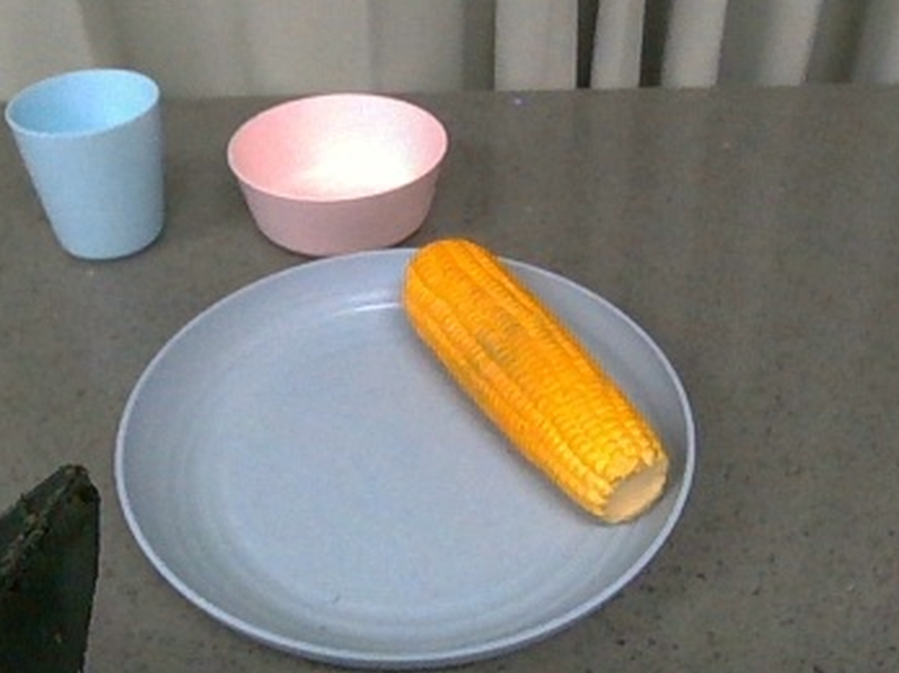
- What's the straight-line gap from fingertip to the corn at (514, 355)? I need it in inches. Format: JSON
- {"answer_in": 12.5}
